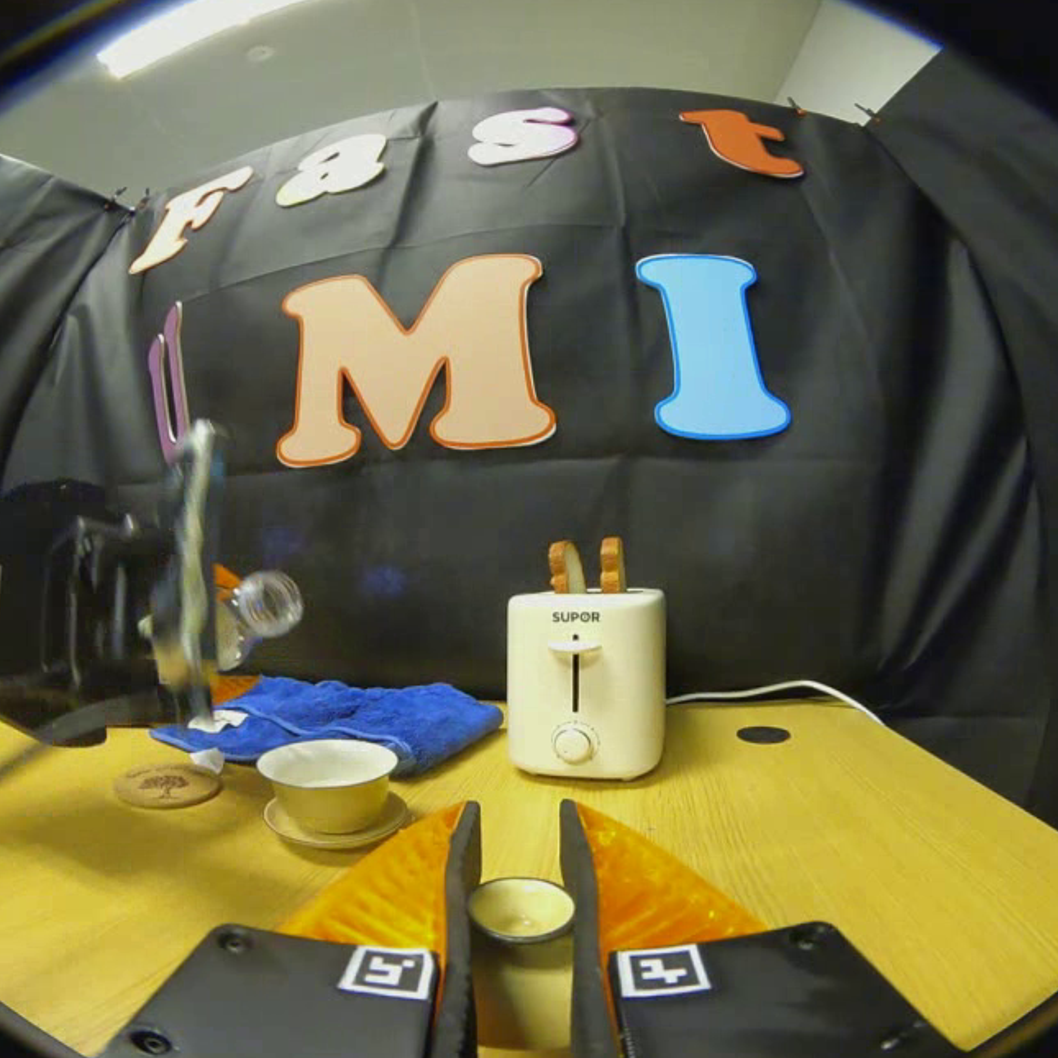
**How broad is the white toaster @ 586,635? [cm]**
13.0 cm

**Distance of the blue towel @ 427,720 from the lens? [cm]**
46.3 cm

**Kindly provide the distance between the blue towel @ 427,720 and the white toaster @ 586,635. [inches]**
7.2 in

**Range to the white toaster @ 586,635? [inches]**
15.6 in

